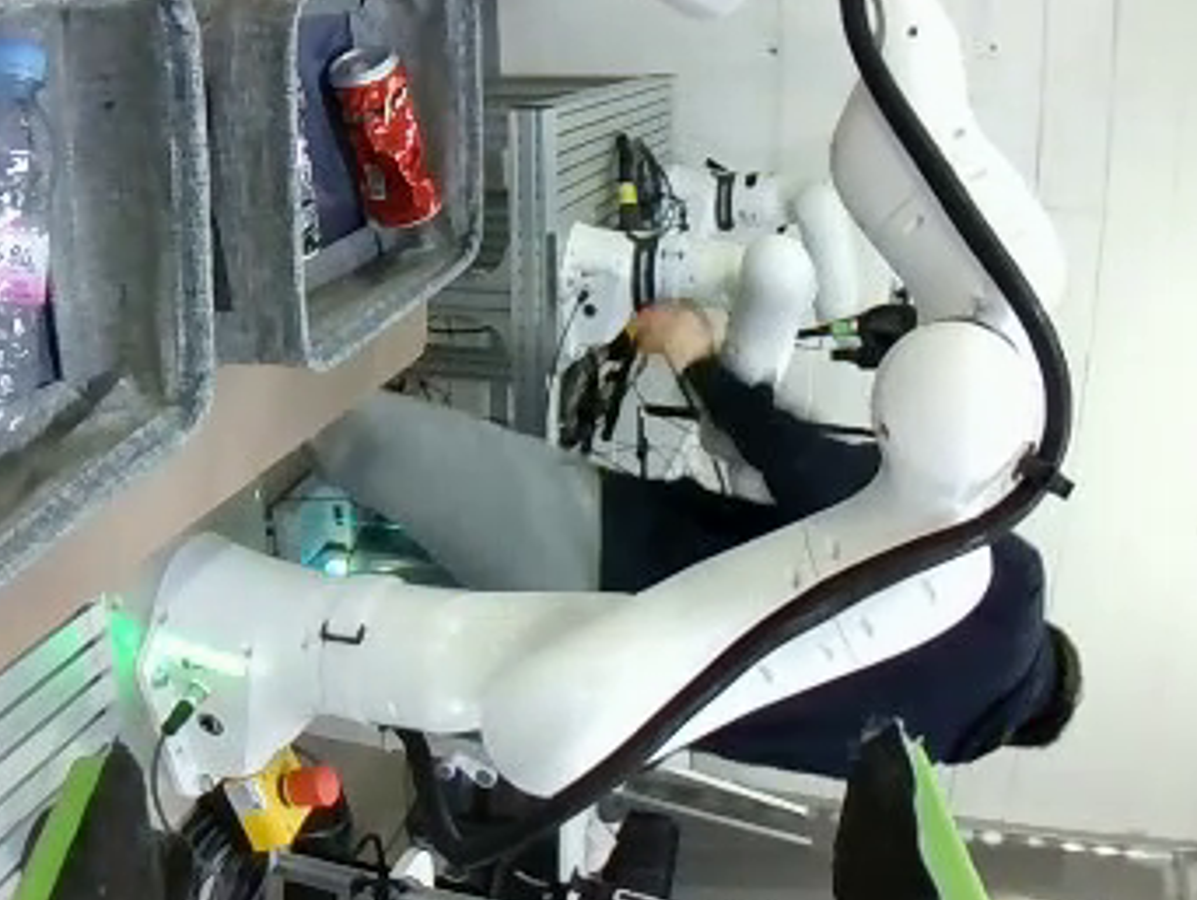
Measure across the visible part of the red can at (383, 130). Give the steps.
Real span ≈ 13.2 cm
Edges: (362, 51), (410, 227)
Span in pixels = sqrt((410 - 362)^2 + (227 - 51)^2) = 182 px
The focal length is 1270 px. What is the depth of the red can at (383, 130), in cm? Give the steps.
Distance = focal length * real span / span in pixels = 1270 * 13.2 / 182 = 92.1 cm
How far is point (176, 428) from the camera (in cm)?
60.6
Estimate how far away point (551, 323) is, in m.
1.963
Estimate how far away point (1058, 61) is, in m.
2.998
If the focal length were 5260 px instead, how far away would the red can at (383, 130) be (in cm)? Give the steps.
Distance = focal length * real span / span in pixels = 5260 * 13.2 / 182 = 381.5 cm
